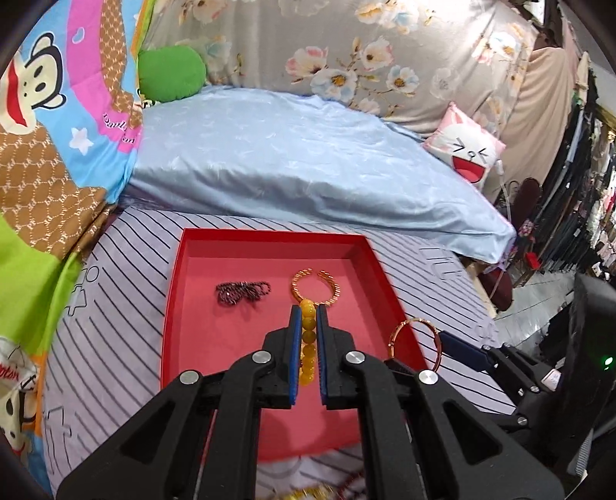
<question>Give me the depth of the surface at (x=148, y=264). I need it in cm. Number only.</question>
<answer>25.1</answer>
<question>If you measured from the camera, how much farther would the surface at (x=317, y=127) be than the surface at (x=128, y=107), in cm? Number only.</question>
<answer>32.1</answer>
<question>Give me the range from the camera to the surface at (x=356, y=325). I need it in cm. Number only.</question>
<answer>26.8</answer>
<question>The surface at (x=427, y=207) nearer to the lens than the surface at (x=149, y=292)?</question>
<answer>no</answer>
